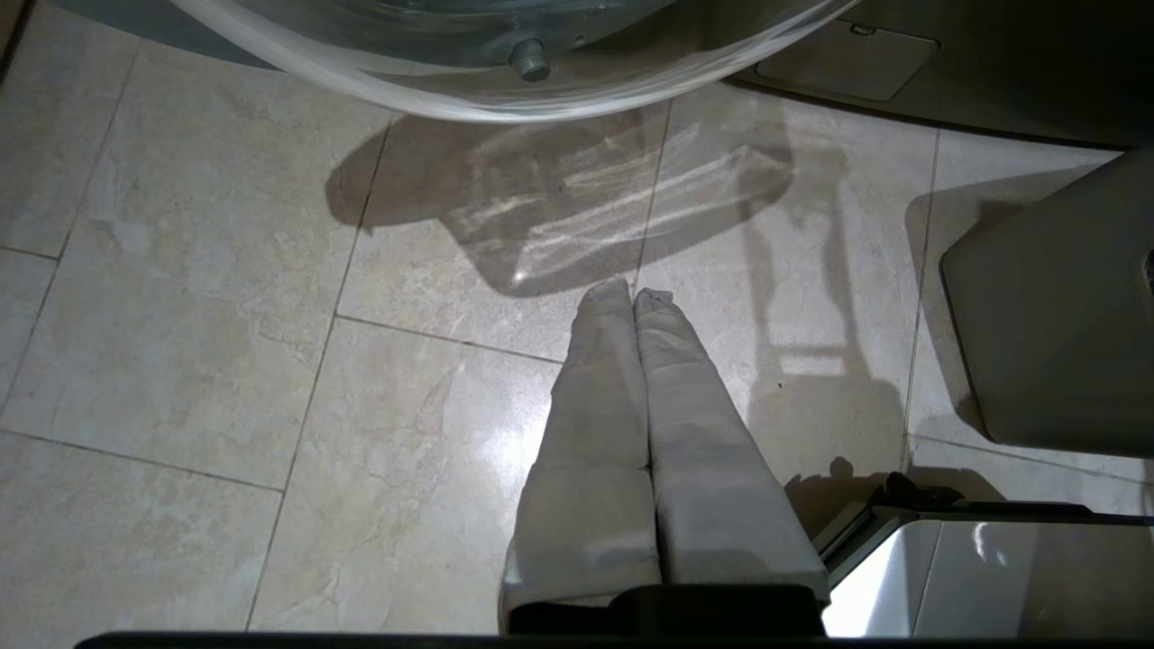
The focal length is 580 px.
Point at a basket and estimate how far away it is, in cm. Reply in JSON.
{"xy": [1047, 315], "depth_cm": 53.0}
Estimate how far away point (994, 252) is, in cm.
58.6
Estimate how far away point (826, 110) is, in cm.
72.3
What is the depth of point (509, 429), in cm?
65.5
